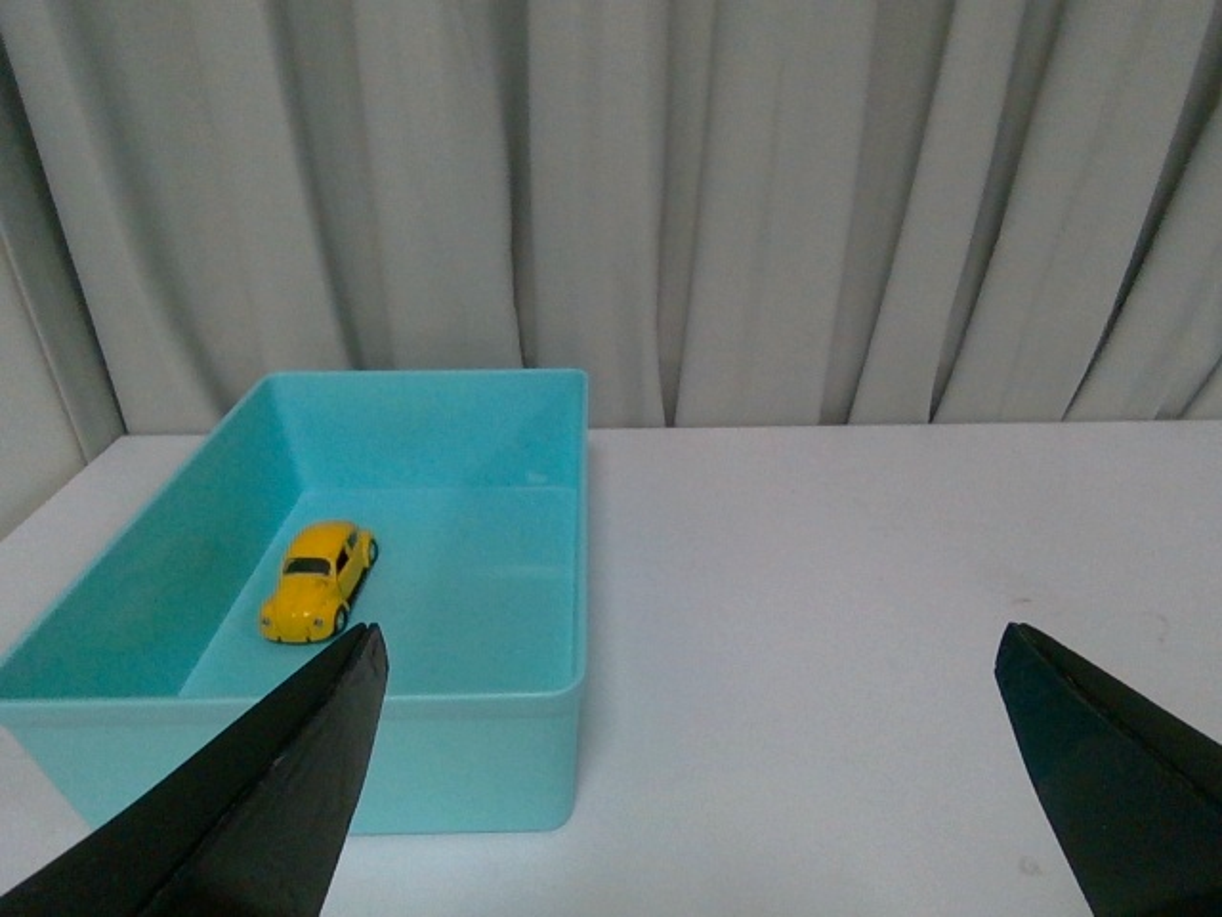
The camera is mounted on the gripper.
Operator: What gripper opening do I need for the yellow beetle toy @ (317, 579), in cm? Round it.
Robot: Side to side, the width of the yellow beetle toy @ (317, 579) is about 4 centimeters.
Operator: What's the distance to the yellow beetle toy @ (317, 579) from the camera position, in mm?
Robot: The distance from the camera to the yellow beetle toy @ (317, 579) is 443 millimeters.
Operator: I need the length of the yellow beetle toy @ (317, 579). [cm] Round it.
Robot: The real-world length of the yellow beetle toy @ (317, 579) comes to approximately 8 centimeters.
